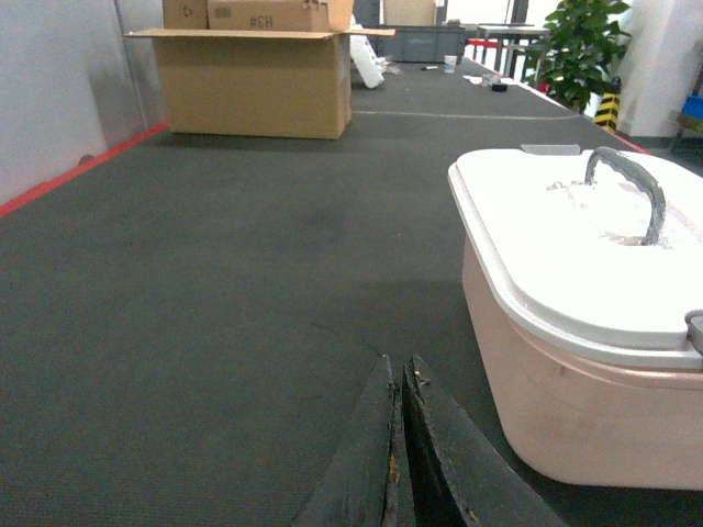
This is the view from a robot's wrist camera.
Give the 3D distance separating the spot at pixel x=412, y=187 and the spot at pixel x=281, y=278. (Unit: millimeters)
397 mm or so.
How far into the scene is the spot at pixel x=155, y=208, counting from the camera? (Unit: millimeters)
About 759 mm from the camera.
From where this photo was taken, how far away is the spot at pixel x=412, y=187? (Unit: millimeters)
It's roughly 859 mm from the lens.
